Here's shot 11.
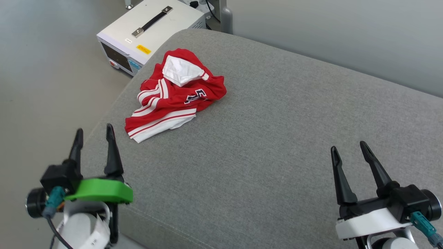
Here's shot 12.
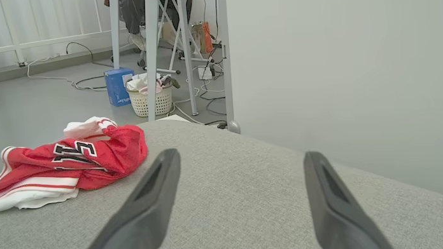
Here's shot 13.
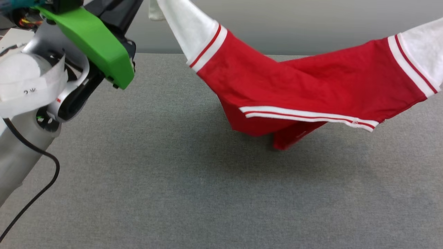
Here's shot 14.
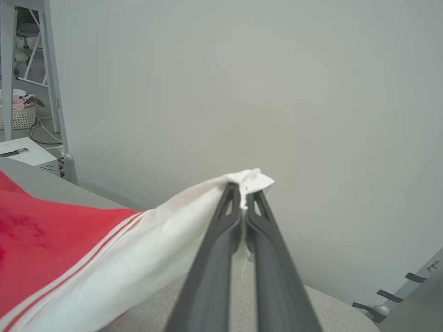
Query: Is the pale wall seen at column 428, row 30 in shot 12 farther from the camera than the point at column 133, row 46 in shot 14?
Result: No.
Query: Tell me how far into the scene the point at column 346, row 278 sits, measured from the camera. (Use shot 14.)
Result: 0.603m.
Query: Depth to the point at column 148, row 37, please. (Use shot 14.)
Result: 0.554m.
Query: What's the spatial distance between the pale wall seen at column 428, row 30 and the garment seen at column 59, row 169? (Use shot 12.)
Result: 0.565m.
